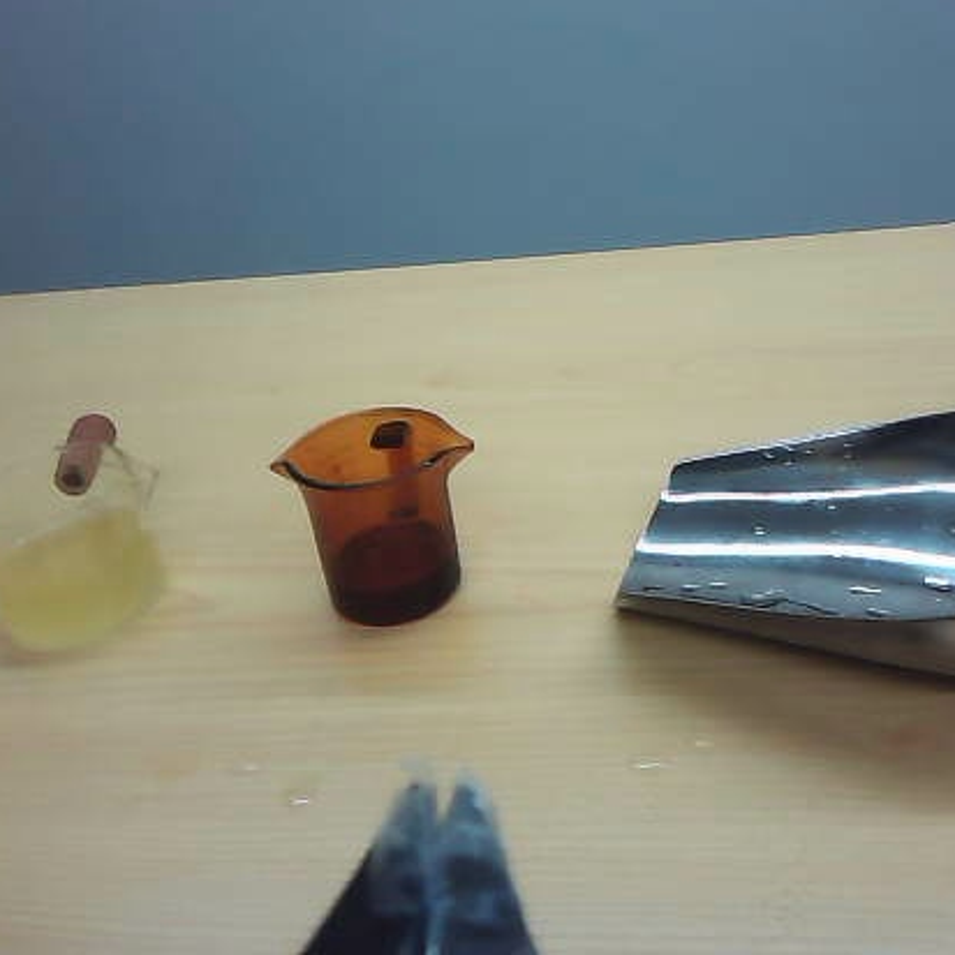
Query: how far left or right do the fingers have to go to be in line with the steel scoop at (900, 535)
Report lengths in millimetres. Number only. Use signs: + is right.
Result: 126
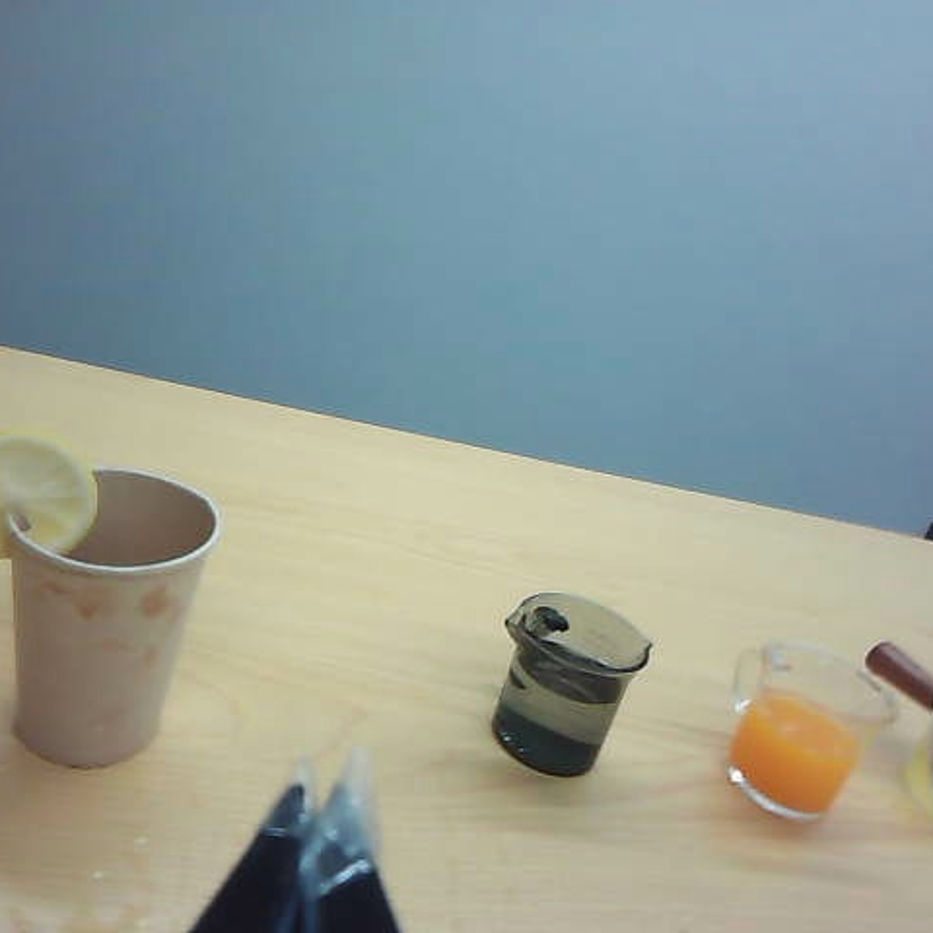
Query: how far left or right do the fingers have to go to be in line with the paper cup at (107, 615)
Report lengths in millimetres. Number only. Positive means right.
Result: -90
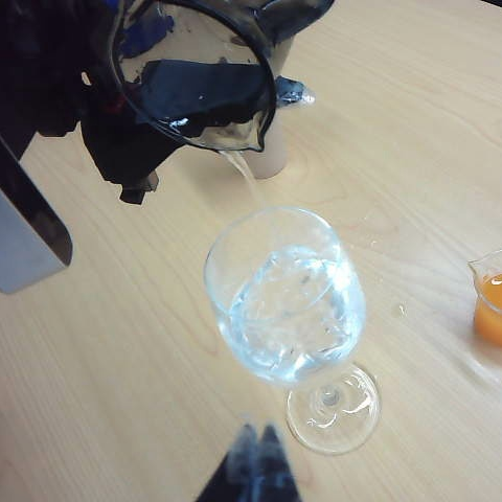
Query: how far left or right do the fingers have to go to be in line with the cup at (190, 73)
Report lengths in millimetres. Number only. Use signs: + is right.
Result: -38
